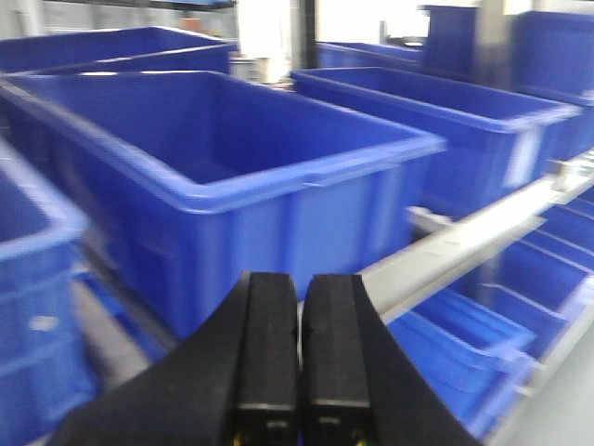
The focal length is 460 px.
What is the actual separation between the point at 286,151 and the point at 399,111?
21.8cm

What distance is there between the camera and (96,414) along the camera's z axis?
6.3 cm

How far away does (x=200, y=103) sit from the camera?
32.97 inches

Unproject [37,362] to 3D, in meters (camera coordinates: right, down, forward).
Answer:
(-0.173, 0.112, 0.322)

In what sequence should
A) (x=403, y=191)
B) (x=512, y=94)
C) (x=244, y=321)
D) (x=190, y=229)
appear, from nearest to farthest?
(x=244, y=321), (x=190, y=229), (x=403, y=191), (x=512, y=94)

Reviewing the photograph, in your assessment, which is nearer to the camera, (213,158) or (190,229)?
(190,229)

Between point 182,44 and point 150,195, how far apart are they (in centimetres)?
84.3

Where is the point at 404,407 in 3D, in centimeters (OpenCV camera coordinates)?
(1.8, 3.2, 7.2)

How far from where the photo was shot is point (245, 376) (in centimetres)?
8.2

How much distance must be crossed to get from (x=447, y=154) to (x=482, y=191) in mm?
80

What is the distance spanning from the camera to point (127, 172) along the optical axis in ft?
1.357

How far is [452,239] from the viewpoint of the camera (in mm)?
647

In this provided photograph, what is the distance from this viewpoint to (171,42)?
1.179 meters

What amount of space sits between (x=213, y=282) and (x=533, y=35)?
3.418 ft

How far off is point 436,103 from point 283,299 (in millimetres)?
1054

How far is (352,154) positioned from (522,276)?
1249mm

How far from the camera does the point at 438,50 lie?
1127 mm

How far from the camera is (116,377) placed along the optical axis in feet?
1.326

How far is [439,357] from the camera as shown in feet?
2.787

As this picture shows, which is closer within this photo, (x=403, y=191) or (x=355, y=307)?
(x=355, y=307)

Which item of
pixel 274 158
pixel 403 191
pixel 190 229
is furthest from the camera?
pixel 274 158

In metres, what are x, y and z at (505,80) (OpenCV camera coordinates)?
(0.516, -0.286, 1.093)

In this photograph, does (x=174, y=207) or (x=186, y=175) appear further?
(x=186, y=175)
